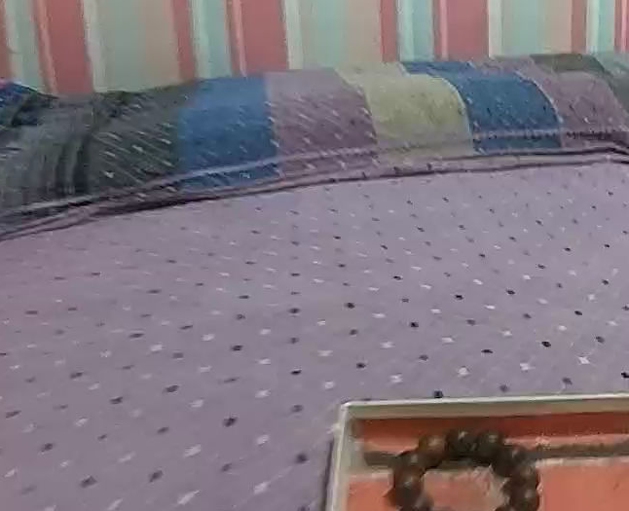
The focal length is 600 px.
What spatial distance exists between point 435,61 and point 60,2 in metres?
1.024

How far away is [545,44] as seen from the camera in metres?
1.546

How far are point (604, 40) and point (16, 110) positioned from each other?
5.185ft

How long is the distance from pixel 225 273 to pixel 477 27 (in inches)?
46.72

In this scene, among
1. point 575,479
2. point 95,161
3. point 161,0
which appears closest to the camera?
point 575,479

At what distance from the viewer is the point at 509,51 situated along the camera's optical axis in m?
1.557

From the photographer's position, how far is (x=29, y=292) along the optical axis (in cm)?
73.9

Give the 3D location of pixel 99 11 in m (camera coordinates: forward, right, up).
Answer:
(1.491, -0.592, 0.695)

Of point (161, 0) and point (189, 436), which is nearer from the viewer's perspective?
point (189, 436)

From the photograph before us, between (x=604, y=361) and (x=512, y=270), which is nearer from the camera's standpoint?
(x=604, y=361)

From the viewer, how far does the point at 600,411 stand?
0.370 m

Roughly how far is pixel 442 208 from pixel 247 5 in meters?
0.978

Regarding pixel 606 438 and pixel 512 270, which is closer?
pixel 606 438

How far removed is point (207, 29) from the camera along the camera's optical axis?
5.015ft

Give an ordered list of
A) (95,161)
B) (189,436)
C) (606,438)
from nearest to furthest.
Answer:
(606,438), (189,436), (95,161)

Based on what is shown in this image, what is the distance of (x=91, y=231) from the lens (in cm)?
93.8

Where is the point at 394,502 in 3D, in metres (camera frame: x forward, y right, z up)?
(0.343, 0.048, -0.151)

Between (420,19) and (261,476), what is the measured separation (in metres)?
1.428

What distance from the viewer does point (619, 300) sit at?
54.9 cm

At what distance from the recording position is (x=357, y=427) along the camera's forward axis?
39.4 cm

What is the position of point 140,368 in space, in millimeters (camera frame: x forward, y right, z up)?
(528, -160, -98)

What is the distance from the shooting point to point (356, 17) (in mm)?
1527

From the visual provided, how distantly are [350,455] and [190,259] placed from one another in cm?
44.9
